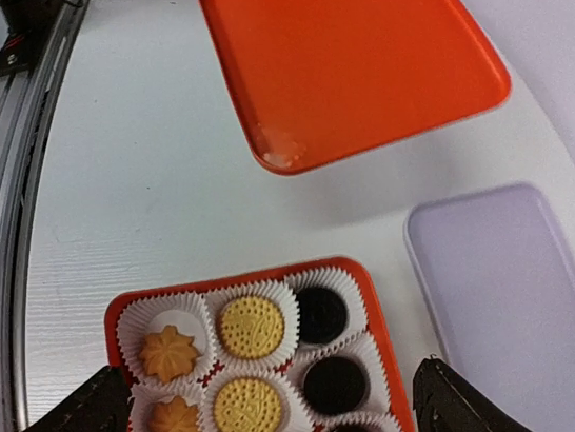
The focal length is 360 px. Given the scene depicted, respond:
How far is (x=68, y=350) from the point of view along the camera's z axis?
0.796 feet

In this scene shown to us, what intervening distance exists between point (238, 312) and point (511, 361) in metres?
0.260

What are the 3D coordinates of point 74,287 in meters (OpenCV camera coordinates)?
(-0.180, 0.062, 0.267)

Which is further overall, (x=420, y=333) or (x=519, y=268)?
(x=519, y=268)

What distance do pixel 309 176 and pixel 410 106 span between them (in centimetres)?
14.9

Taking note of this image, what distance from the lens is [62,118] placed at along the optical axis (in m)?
0.343

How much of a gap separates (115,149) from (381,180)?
27.2cm

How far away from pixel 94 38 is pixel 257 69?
346 mm

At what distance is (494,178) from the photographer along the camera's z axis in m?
0.383

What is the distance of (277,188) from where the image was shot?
1.103 ft

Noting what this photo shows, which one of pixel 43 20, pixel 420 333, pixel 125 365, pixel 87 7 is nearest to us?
pixel 125 365

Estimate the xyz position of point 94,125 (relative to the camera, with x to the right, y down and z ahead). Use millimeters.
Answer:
(-207, -96, 343)

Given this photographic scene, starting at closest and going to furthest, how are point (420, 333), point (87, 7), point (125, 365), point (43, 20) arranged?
point (125, 365) → point (420, 333) → point (43, 20) → point (87, 7)

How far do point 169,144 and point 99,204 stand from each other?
3.61 inches

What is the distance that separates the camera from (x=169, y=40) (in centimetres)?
42.0

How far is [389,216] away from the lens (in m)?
0.339

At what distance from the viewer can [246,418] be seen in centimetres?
22.7

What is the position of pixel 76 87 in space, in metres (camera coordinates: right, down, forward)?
(-0.253, -0.153, 0.365)

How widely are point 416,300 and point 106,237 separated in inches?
11.00

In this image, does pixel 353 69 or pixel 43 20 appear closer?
pixel 353 69

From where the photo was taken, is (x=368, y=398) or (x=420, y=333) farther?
(x=420, y=333)

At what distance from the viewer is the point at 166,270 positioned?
0.940 ft

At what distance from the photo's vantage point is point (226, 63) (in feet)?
0.727
